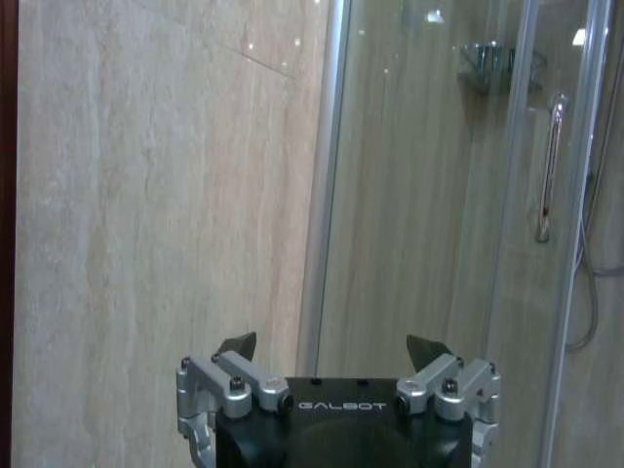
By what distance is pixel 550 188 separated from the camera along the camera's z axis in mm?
442

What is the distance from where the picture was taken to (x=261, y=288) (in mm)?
640

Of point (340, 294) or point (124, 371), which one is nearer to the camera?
point (124, 371)

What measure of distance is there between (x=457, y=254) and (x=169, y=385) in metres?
0.509

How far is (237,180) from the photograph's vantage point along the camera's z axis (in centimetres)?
58.2

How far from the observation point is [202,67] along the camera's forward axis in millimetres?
520

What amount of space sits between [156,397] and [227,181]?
0.299 meters

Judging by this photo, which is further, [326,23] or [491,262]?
[326,23]

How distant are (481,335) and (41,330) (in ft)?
2.035

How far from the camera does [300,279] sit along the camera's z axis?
0.704m

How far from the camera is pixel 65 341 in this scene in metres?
0.434

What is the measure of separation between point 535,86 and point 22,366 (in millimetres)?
753

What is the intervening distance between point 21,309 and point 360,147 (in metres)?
0.571

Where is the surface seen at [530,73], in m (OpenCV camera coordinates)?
(0.306, -0.177, 0.453)

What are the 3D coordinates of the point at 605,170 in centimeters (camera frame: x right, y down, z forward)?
(89.4, -15.8, 98.0)

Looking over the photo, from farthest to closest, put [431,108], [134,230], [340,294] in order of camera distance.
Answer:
[340,294]
[431,108]
[134,230]

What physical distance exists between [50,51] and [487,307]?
652mm

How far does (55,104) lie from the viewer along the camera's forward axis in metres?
0.403

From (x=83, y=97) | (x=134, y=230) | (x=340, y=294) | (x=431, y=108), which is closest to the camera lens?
(x=83, y=97)

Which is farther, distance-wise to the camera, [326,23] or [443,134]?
[326,23]

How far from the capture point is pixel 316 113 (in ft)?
2.270

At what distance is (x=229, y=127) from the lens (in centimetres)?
56.2

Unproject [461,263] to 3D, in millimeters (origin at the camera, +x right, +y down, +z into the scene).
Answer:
(231, 31, 508)
